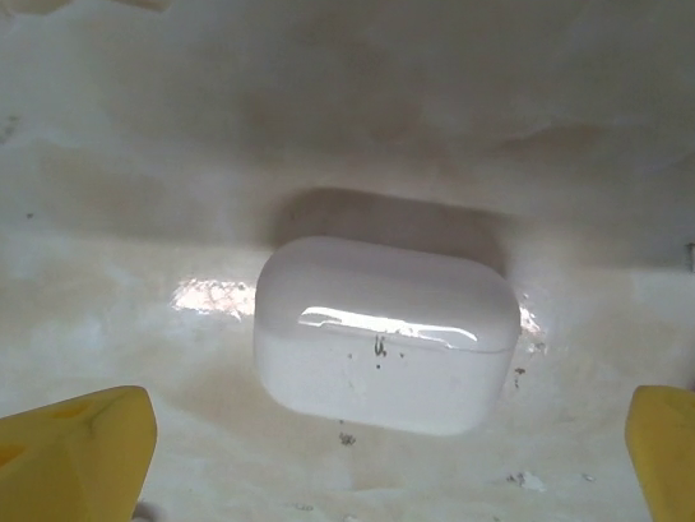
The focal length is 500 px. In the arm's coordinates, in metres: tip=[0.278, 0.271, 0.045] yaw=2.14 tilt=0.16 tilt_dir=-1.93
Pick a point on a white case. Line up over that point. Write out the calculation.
White case: at (384, 335)
Where the gripper would land: (397, 360)
Error right in the image ~ -0.003 m
Error up in the image ~ 0.006 m
Image right, in the arm's axes = (cos(yaw), sin(yaw)) = (cos(2.14), sin(2.14)) = (-0.539, 0.842)
Image up, in the arm's axes = (-sin(yaw), cos(yaw)) = (-0.842, -0.539)
Move = error right * image right + error up * image up = -0.003 * (-0.539, 0.842) + 0.006 * (-0.842, -0.539) = (-0.003, -0.006) m
Target = tip + move = (0.278, 0.271) + (-0.003, -0.006) = (0.275, 0.265) m
Distance to move = sqrt((-0.003)**2 + (-0.006)**2) = 0.007 m
Lined up already (within 0.02 m)? 0.007 < 0.02, so yes
